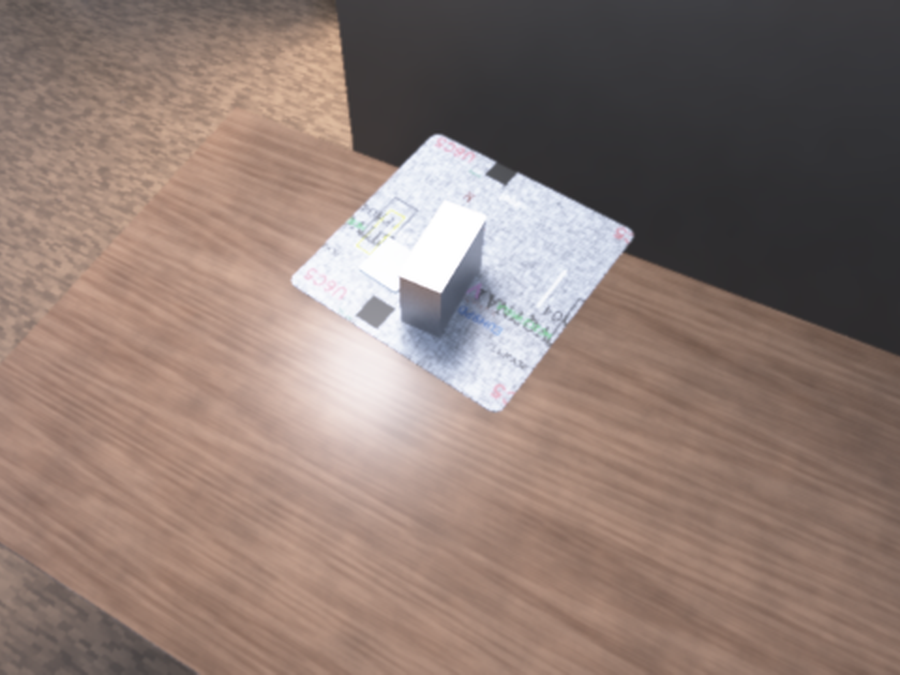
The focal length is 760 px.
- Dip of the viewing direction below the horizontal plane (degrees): 58
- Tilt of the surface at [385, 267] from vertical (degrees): 90
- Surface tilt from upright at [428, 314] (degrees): 0
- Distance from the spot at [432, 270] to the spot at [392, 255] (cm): 15
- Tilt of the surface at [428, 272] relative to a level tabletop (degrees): 0
